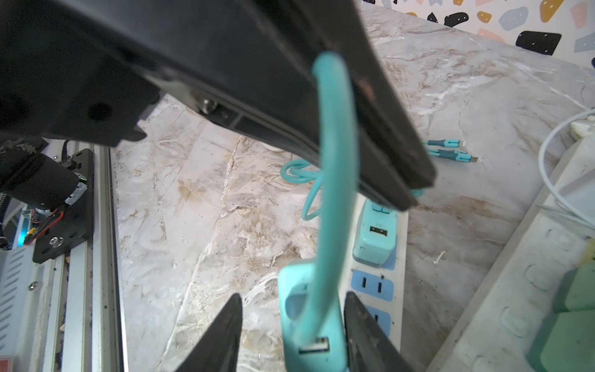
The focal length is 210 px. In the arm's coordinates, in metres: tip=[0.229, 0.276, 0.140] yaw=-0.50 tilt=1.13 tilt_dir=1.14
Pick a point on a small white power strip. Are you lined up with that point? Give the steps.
Small white power strip: pixel (374, 287)
Where the gripper would land, going straight down: (294, 303)
Gap right in the picture ~ 0.056 m
Gap up in the picture ~ 0.027 m
Picture right, in the arm's axes = (cos(yaw), sin(yaw)) = (cos(-0.50), sin(-0.50)) = (0.878, -0.479)
Picture up, in the arm's axes = (-sin(yaw), cos(yaw)) = (0.479, 0.878)
Move = gap right * picture right + gap up * picture up = 0.056 * (0.878, -0.479) + 0.027 * (0.479, 0.878) = (0.062, -0.003) m
Goal = tip + move = (0.229, 0.276) + (0.062, -0.003) = (0.291, 0.273) m
Distance to move = sqrt(0.062**2 + (-0.003)**2) = 0.062 m
Lined up (within 0.02 m)? 0.062 >= 0.02, so no
